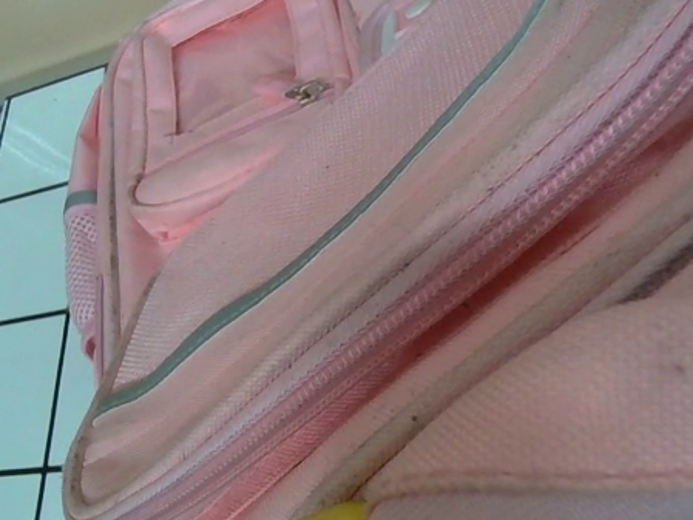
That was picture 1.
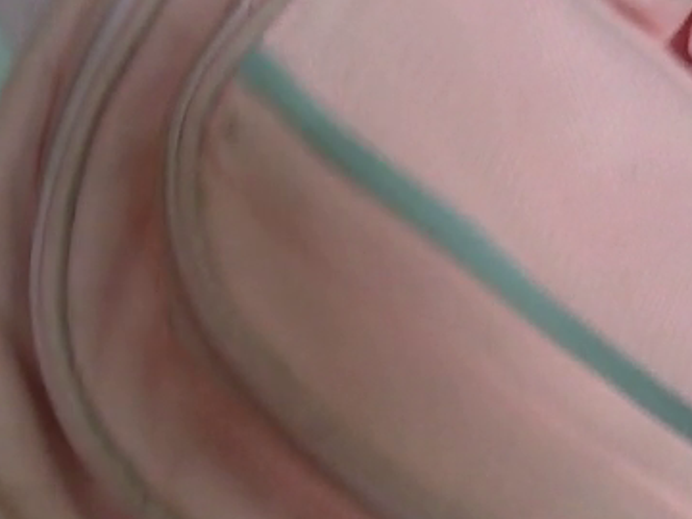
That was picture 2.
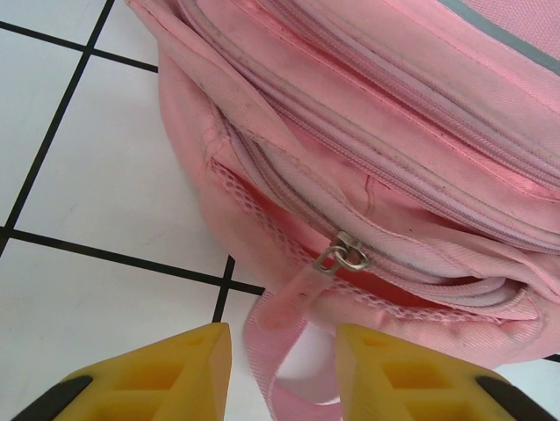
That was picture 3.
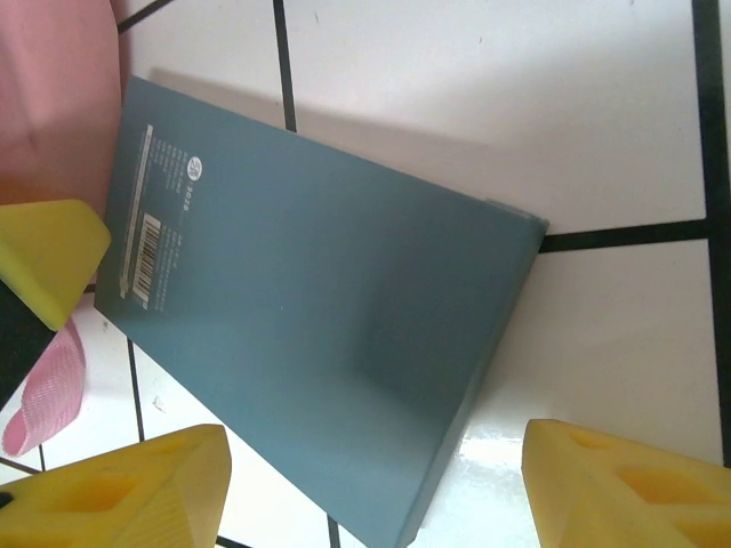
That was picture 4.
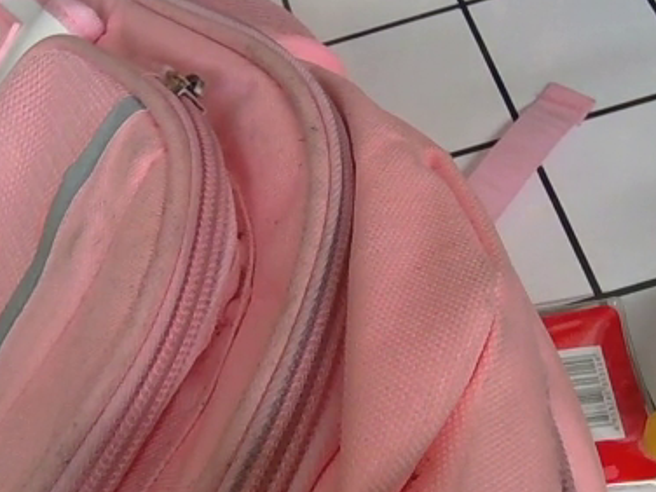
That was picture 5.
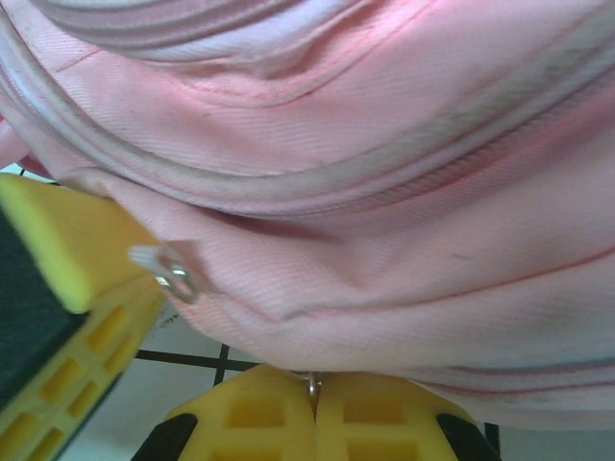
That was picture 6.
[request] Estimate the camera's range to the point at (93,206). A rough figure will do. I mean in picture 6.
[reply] 8 cm
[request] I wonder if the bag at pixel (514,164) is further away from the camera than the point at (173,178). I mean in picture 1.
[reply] no
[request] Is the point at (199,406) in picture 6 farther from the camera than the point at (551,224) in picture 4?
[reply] no
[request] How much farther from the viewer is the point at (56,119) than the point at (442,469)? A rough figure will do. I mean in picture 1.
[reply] 42 cm
